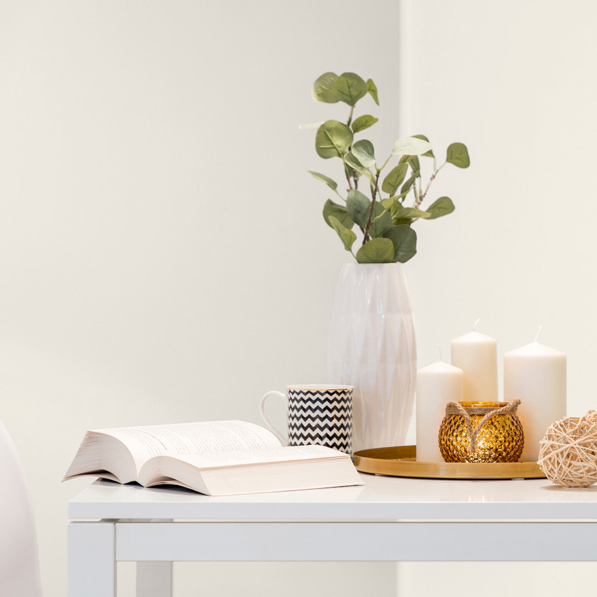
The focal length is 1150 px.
### Looking at the chevron patterned mug at 315,415, how wide is it? (in meters) Return JSON.
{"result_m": 0.07}

### Looking at the short white pillar candle at 535,390, how wide is it? (in meters) Return JSON.
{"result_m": 0.07}

### Looking at the white ceramic vase, how wide is it? (in meters) Return JSON.
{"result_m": 0.12}

### Along its longest axis, how long is the open book? (in meters) Return JSON.
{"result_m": 0.31}

### The chevron patterned mug at 315,415: how long? (in meters) Return JSON.
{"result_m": 0.12}

### How much does the short white pillar candle at 535,390 measure along its longest side? (in meters) Return JSON.
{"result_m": 0.15}

### What's the biggest dimension of the white ceramic vase? (in meters) Return JSON.
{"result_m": 0.25}

### Next, the distance between the chevron patterned mug at 315,415 and the gold tray at 439,469. (in meters) Return JSON.
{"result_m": 0.19}

